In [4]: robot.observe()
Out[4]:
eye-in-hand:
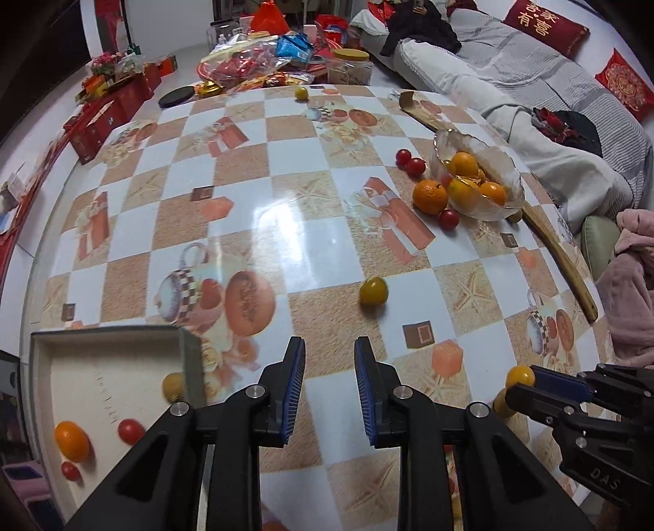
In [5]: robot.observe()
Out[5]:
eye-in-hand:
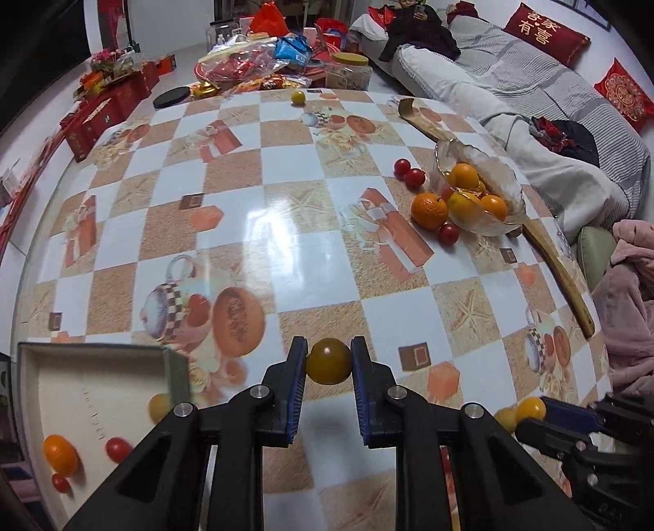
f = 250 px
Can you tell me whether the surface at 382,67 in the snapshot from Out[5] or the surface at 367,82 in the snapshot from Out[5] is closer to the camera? The surface at 367,82 in the snapshot from Out[5]
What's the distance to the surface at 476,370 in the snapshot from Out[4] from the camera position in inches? Approx. 6.9 inches
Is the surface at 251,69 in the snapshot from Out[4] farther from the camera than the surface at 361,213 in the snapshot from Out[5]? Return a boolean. True
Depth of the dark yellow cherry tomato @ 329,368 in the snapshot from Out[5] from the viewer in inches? Approx. 4.3 inches
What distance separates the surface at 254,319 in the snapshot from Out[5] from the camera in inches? Approx. 6.9 inches
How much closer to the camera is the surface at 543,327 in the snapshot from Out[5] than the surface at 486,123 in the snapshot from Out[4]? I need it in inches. 6.0 inches
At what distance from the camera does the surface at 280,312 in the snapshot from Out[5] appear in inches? Approx. 7.1 inches
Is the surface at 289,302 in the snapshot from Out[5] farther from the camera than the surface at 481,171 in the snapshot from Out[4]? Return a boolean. False
